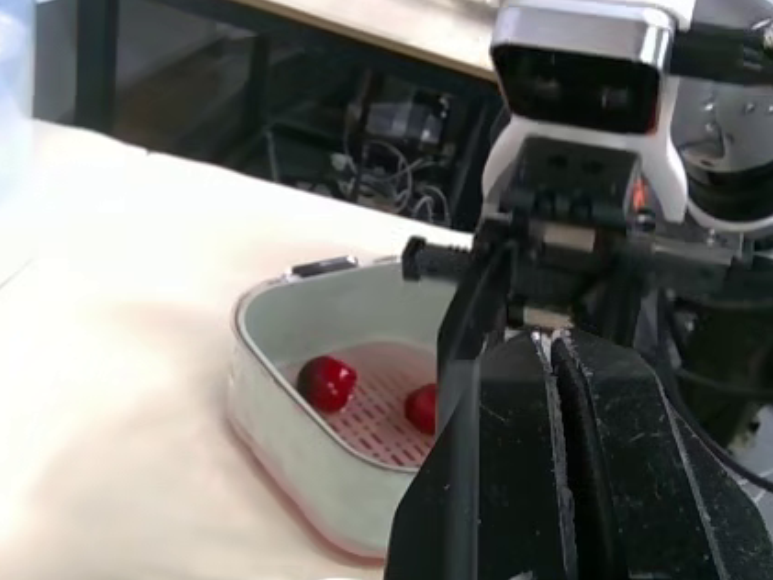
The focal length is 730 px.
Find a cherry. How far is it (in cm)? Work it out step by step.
Pixel: (325, 382)
Endpoints: (304, 368), (350, 399)
Size in pixels = √((350 - 304)² + (399 - 368)²) = 55 px
Real size ≈ 2.9 cm
Depth = focal length × real size / size in pixels = 730 × 2.9 / 55 = 38.5 cm
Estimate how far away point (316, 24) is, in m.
1.101
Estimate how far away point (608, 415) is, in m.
0.070
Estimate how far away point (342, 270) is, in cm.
40.0
